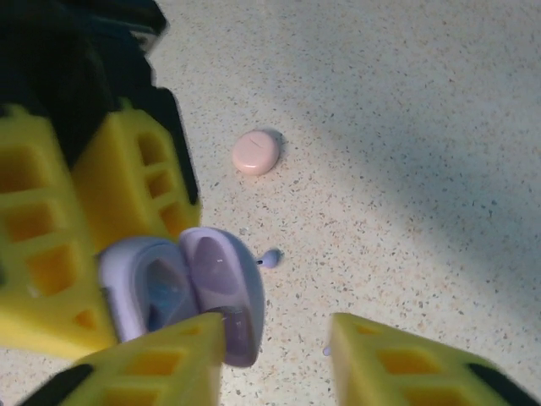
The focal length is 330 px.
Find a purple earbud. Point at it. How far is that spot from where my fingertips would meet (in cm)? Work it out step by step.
Where the fingertips would meet: at (276, 329), depth ≈ 9.3 cm
Purple earbud: at (271, 257), depth ≈ 29.5 cm
Ahead = object depth - fingertip depth = 29.5 - 9.3 = 20.2 cm
Right of the fingertips ≈ -0.1 cm
Down from the fingertips ≈ 1.1 cm
Straight-line distance = √(ahead² + right² + down²) = √(20.2² + (-0.1)² + 1.1²) = 20.2 cm
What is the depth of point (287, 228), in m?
0.31
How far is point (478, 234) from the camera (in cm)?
26.6
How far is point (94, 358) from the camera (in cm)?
6.6
